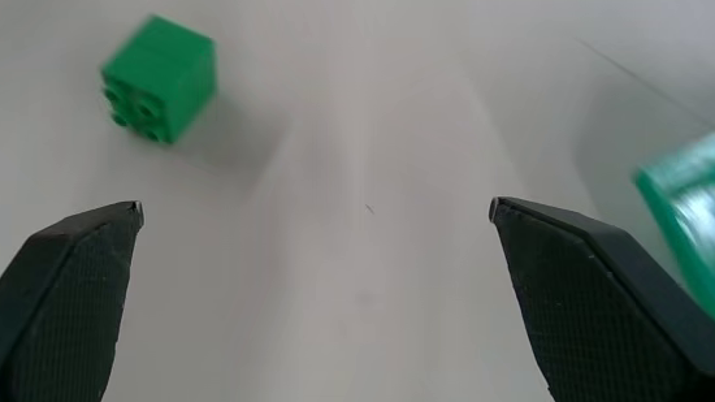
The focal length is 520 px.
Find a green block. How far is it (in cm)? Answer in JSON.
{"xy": [159, 77], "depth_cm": 19.4}
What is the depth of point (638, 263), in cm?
6.8
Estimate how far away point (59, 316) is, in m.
0.07
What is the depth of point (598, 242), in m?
0.07
